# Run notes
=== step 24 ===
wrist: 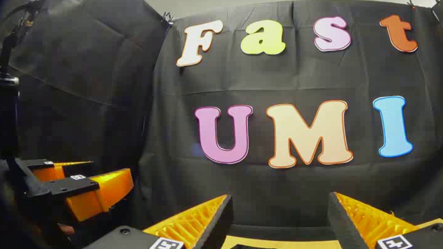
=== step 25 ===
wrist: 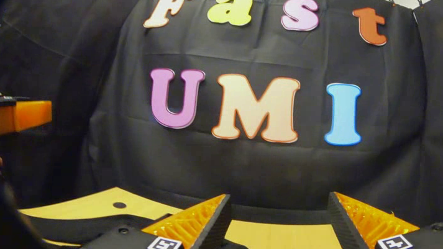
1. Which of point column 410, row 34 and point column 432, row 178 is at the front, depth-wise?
point column 432, row 178
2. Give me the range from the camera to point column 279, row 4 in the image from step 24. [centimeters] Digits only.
97.3
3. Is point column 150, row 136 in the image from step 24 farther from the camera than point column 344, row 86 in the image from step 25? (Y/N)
Y
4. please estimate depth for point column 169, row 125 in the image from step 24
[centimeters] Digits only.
103.2
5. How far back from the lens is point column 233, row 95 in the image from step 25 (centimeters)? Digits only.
86.7
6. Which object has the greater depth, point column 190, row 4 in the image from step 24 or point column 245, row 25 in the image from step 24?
point column 190, row 4 in the image from step 24
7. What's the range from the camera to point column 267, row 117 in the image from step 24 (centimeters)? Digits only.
87.3
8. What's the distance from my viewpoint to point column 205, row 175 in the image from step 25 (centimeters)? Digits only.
87.6
